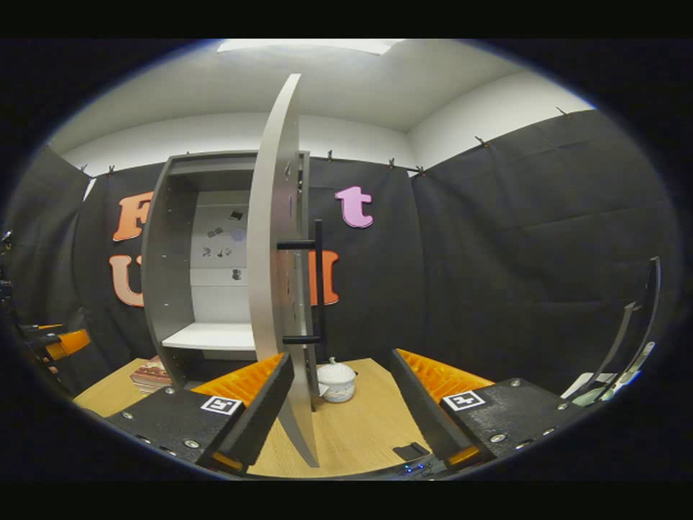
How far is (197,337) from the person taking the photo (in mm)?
531

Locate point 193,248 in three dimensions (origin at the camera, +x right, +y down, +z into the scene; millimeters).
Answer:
(-573, -55, 717)

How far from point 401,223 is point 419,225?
13.3 centimetres

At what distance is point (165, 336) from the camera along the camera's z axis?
45.4 centimetres

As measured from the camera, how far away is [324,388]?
2.145 ft

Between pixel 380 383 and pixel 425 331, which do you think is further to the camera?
pixel 425 331

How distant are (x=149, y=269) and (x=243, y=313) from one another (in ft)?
1.391

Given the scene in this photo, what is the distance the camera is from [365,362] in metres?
1.030

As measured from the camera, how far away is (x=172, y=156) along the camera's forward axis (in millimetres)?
471

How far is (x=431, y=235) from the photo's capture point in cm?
122.4

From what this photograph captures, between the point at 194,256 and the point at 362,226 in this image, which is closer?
the point at 194,256

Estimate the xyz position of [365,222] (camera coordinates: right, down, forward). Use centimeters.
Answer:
(10.3, -22.4, 119.9)

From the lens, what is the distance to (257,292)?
0.136 metres

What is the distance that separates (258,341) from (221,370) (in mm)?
818

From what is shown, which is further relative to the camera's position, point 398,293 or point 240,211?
point 398,293

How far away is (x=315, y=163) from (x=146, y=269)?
3.620ft

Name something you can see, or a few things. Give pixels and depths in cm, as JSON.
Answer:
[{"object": "white pot", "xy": [336, 380], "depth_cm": 66.0}]

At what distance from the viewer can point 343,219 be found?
46.09 inches
